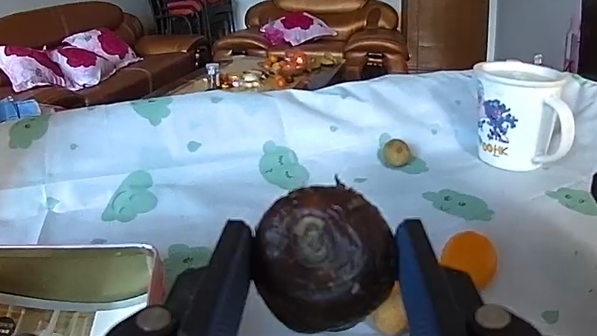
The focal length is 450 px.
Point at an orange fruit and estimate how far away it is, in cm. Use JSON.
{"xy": [468, 251], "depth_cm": 25.3}
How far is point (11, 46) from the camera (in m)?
2.12
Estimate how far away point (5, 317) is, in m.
0.21
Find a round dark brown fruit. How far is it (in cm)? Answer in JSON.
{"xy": [325, 254], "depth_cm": 10.9}
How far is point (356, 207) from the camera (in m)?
0.12
